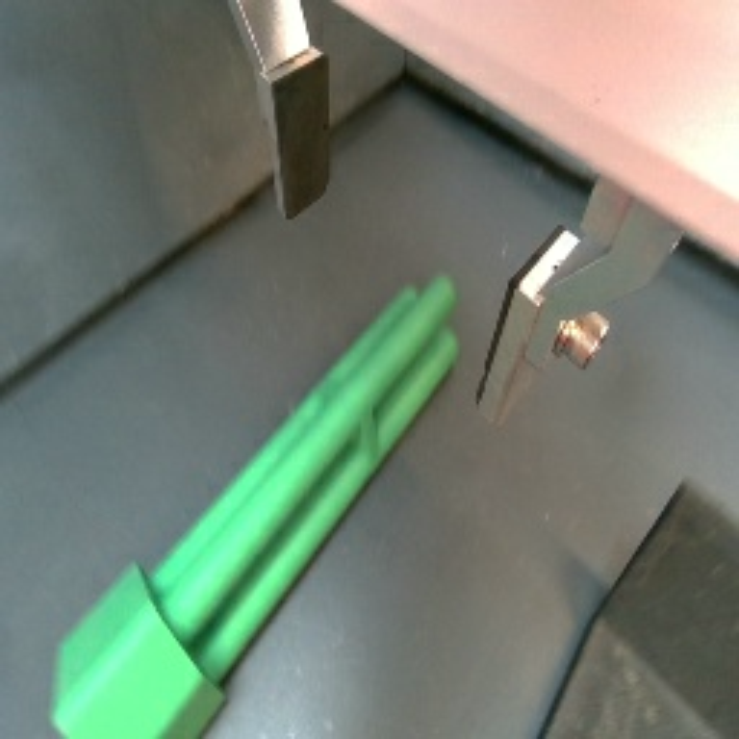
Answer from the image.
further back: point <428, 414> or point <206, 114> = point <206, 114>
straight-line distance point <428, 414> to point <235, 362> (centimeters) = 8.4
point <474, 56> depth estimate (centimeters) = 7.5
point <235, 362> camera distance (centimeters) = 19.4
